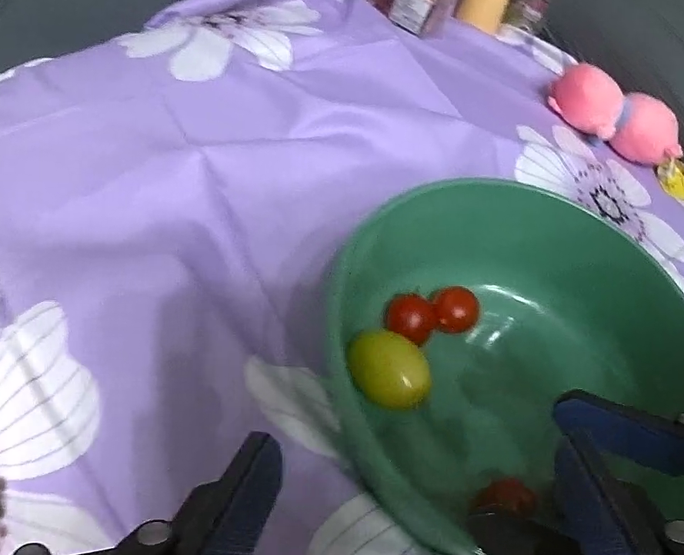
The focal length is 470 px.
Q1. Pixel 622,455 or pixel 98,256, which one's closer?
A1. Pixel 622,455.

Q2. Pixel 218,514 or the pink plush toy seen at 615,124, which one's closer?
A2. Pixel 218,514.

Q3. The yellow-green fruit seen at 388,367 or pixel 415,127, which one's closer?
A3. The yellow-green fruit seen at 388,367.

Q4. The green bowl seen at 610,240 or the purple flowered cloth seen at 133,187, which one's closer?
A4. The green bowl.

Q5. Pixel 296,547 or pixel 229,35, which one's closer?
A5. Pixel 296,547.

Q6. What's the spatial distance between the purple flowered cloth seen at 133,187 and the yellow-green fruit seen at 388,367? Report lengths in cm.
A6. ~20.2 cm.

